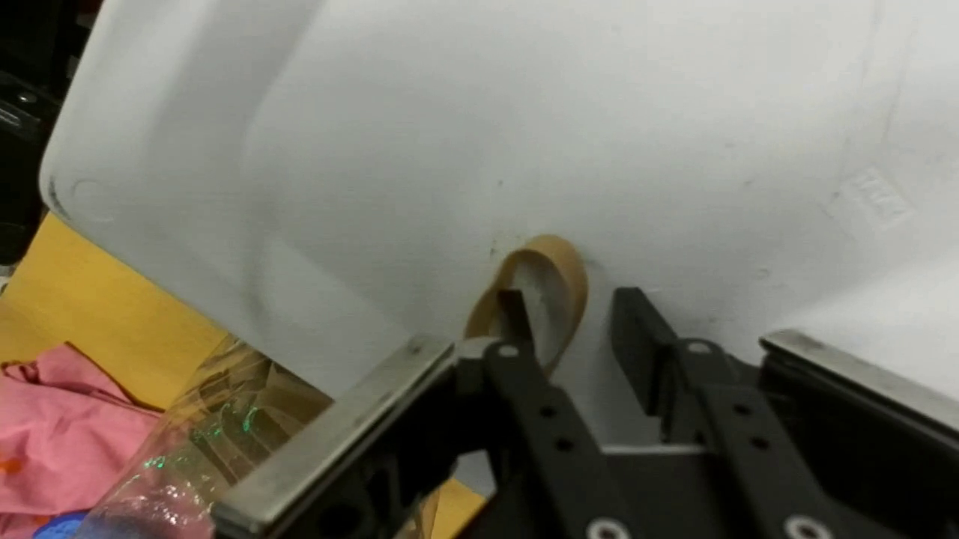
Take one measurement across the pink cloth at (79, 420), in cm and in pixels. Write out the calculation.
Real size ≈ 12.0 cm
Edges: (79, 352), (79, 509)
Size in the image = 509 − 352 = 157 px
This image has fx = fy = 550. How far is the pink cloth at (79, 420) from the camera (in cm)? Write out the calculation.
Depth = focal length × real size / size in the image = 550 × 12.0 / 157 = 42.0 cm
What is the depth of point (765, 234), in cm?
15.5
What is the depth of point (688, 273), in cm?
16.4
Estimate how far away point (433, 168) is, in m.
0.154
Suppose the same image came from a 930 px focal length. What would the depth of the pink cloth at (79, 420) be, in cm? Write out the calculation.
Depth = focal length × real size / size in the image = 930 × 12.0 / 157 = 71.1 cm
